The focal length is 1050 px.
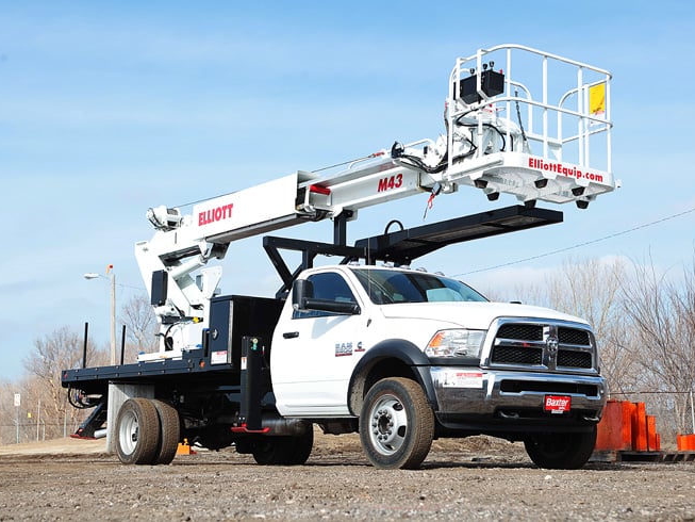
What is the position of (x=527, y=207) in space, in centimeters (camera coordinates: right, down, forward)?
(195, -58, 1142)

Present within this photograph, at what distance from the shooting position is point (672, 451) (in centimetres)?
1595

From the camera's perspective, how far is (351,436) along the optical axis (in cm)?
2430

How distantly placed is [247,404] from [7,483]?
10.5ft

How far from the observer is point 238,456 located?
20.0 m

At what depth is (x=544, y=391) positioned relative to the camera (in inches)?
395

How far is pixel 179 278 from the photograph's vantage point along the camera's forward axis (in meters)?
15.8

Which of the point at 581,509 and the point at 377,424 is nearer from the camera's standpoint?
the point at 581,509

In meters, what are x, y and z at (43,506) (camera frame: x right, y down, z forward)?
(-2.06, 1.66, 7.13)

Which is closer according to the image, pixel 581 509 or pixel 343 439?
pixel 581 509

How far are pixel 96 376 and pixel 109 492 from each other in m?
7.03

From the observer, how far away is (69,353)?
6461 centimetres

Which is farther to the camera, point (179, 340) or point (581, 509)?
point (179, 340)

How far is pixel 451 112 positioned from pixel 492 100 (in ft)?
1.83

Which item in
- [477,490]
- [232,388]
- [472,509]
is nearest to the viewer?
[472,509]

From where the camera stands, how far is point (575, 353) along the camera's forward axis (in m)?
10.5

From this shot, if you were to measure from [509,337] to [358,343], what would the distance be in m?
1.68

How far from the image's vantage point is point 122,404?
14.4m

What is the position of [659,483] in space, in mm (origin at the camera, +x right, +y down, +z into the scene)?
(2508, 1785, 8461)

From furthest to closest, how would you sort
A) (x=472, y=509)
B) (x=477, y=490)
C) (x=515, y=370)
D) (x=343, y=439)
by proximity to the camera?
1. (x=343, y=439)
2. (x=515, y=370)
3. (x=477, y=490)
4. (x=472, y=509)

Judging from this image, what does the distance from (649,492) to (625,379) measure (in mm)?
29289

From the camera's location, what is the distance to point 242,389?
1250 centimetres

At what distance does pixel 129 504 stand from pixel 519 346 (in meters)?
4.35
